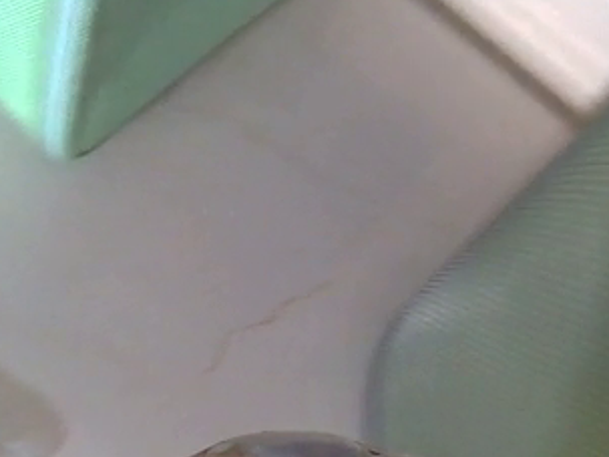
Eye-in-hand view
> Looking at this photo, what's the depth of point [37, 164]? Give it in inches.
15.6 in.
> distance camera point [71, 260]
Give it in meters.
0.378 m.
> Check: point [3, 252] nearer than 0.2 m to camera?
No.
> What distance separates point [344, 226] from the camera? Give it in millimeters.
446 mm.
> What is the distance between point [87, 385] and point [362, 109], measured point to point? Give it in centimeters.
23.9 cm.
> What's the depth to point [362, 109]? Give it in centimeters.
49.2 cm.
